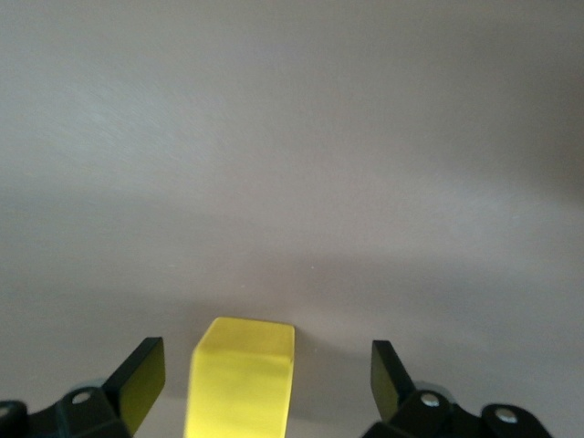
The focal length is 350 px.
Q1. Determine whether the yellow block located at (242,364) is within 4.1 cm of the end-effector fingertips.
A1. Yes.

